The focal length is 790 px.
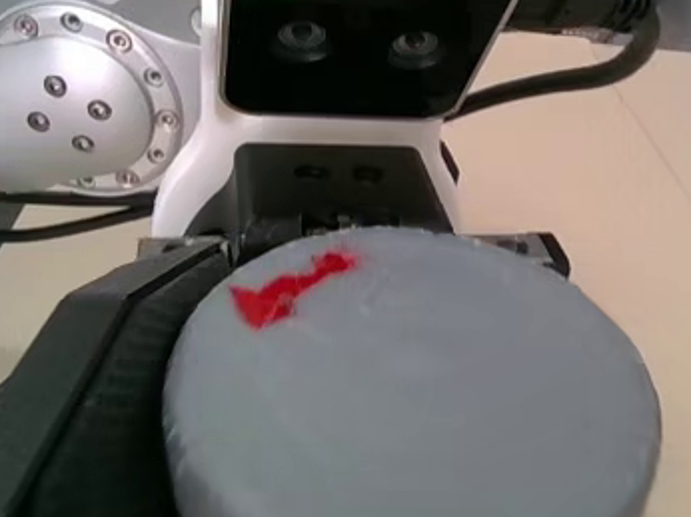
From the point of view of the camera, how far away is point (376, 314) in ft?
0.264

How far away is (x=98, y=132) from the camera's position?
225 millimetres

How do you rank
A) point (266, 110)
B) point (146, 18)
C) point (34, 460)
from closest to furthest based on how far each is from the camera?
point (34, 460), point (266, 110), point (146, 18)

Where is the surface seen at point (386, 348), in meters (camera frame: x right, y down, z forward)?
(0.004, 0.009, 0.077)

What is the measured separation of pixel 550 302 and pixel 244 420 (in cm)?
3.4

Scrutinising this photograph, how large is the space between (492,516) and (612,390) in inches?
0.78

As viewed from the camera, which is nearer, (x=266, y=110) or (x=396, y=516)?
(x=396, y=516)

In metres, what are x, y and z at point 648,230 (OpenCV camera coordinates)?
(0.182, -0.017, 0.459)

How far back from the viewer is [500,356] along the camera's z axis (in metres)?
0.077

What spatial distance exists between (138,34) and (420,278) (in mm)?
158

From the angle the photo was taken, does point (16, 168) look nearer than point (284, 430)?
No

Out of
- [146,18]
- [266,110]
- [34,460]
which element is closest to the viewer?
[34,460]

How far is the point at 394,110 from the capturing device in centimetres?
14.2

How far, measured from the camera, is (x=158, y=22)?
0.721 feet

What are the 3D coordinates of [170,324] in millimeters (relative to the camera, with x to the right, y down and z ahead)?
(-17, 6, 80)

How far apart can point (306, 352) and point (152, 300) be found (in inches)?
0.60

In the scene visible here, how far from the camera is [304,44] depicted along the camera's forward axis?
124 millimetres

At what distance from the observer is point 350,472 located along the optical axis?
68 millimetres

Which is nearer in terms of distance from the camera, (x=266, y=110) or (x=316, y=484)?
(x=316, y=484)

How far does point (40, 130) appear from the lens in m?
0.227

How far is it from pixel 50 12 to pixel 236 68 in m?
0.111

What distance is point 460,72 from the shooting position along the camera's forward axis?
13.0cm
